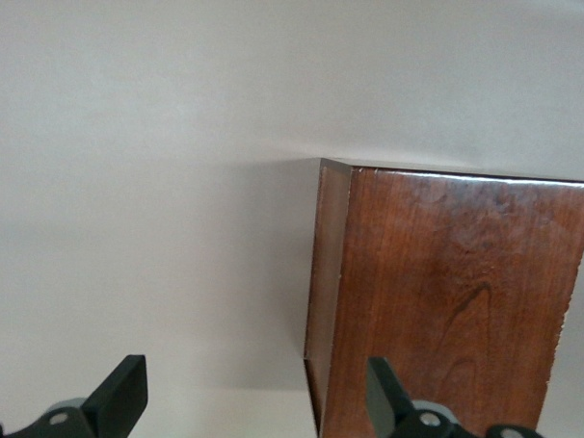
1. Tell me the sideways offset of the block relative to the end effector. Use mm. Answer in JSON. Positive means right.
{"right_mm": 183}
2. How far does the hand have to reach forward to get level with the block in mm? Answer in JSON.
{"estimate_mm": 227}
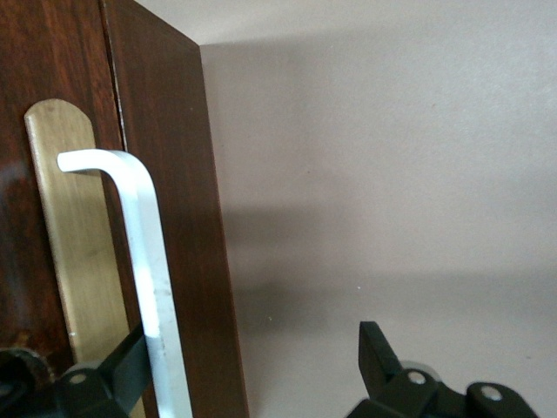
3. Tell me the sideways offset of the white handle relative to the end effector. Use mm. Answer in JSON. Use signs: + is right.
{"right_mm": -46}
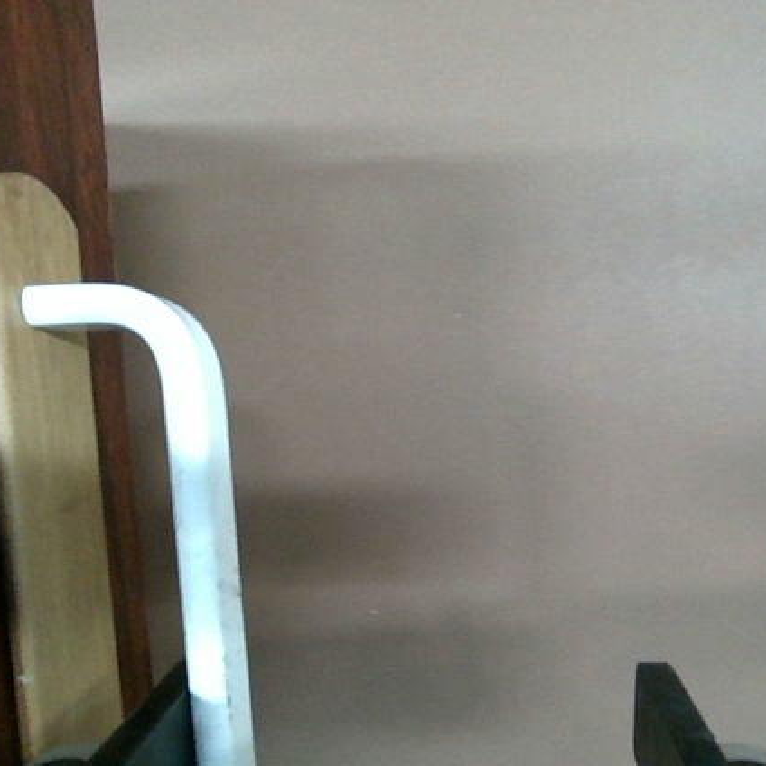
4. Tell me the sideways offset of the white handle relative to the end effector. Use mm. Answer in JSON. Use signs: + is right.
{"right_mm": -46}
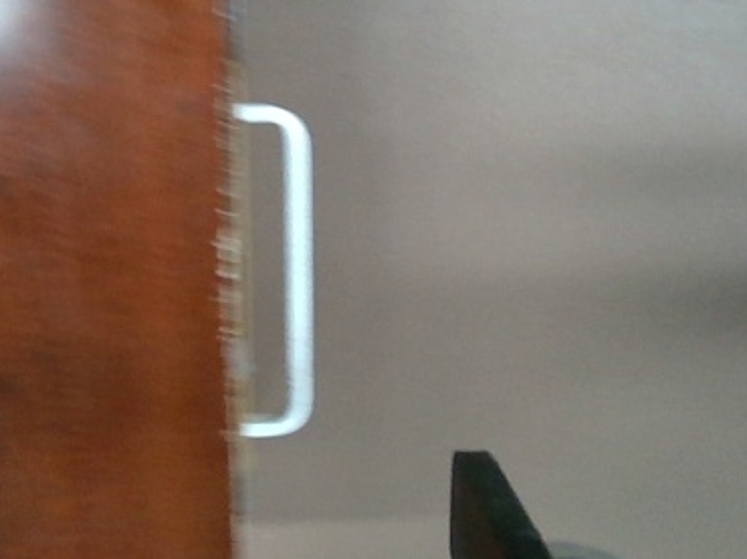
5. Tell me the sideways offset of the white handle relative to the end effector. Use mm. Answer in JSON. Use signs: + is right.
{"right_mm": 28}
